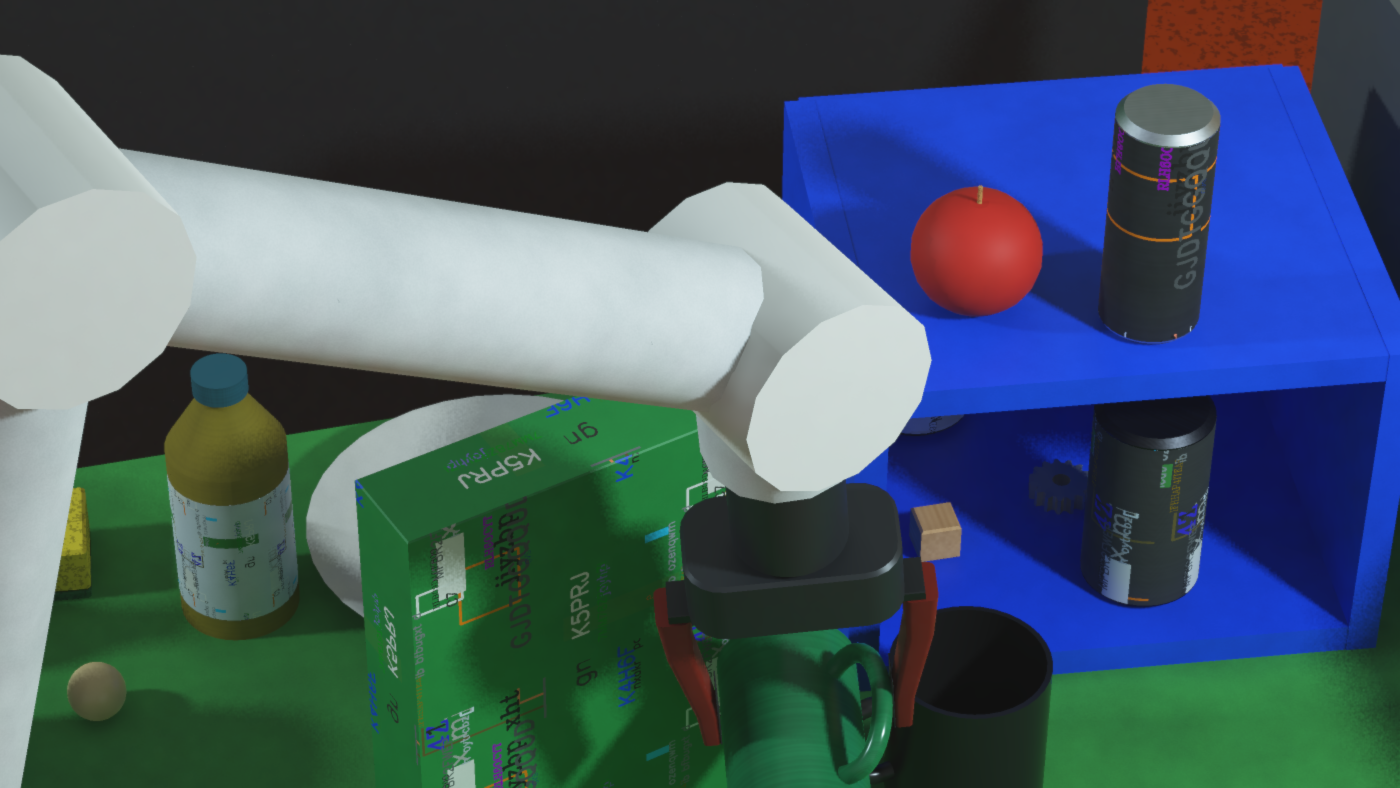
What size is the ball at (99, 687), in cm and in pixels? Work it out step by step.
Physical span ~ 3.1 cm
Edges: (76, 712), (117, 670)
Span in the image = sqrt((117 - 76)**2 + (712 - 670)**2) = 59 px
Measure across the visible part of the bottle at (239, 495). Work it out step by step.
Physical span ~ 6.5 cm
Edges: (170, 502), (290, 490)
Span in the image = sqrt((290 - 170)**2 + (502 - 490)**2) = 121 px
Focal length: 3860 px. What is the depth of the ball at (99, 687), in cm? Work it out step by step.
Depth = focal length * physical span / span in the image = 3860 * 3.1 / 59 = 202.8 cm
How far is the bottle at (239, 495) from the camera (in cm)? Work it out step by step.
Depth = focal length * physical span / span in the image = 3860 * 6.5 / 121 = 207.4 cm
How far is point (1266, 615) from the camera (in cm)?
213.6
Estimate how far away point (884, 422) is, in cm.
167.8
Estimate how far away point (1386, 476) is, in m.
2.06
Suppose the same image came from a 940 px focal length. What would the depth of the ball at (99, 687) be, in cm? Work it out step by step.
Depth = focal length * physical span / span in the image = 940 * 3.1 / 59 = 49.4 cm
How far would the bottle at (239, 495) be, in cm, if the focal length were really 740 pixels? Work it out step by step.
Depth = focal length * physical span / span in the image = 740 * 6.5 / 121 = 39.8 cm
